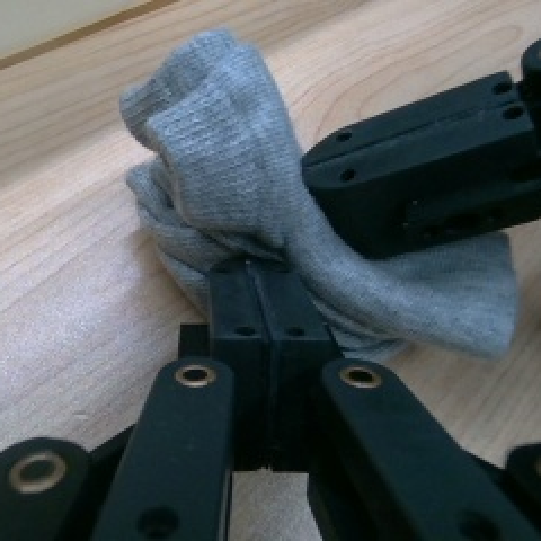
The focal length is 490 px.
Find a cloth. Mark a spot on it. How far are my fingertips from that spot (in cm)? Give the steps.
Where the fingertips would meet: pixel (244, 279), depth ≈ 11.2 cm
Cloth: pixel (226, 201), depth ≈ 8.2 cm
Ahead = object depth − fingertip depth = 8.2 − 11.2 = -3.0 cm
Right of the fingertips ≈ -0.6 cm
Down from the fingertips ≈ -1.3 cm
Distance = √(ahead² + right² + down²) = √((-3.0)² + (-0.6)² + (-1.3)²) = 3.3 cm
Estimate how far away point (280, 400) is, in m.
0.071
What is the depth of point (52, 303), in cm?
11.6
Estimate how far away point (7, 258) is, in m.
0.121
